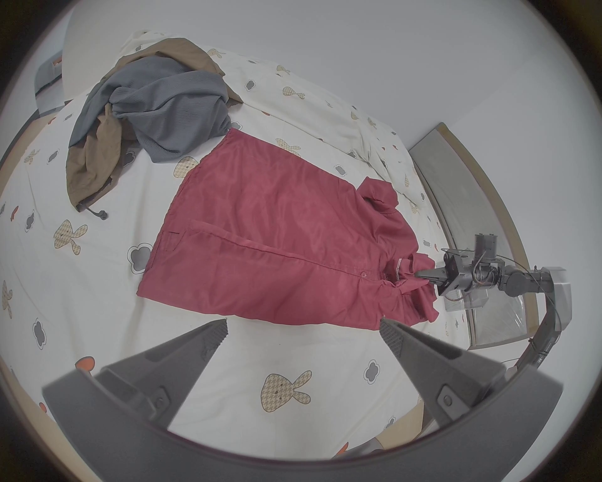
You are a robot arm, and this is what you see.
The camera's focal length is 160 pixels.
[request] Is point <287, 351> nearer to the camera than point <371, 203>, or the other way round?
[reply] point <287, 351>
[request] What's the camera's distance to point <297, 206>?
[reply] ~12.4 inches
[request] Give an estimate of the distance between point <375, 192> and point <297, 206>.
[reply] ~9.0 inches
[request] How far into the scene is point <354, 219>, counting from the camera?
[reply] ~15.1 inches
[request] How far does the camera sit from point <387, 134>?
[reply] ~32.3 inches
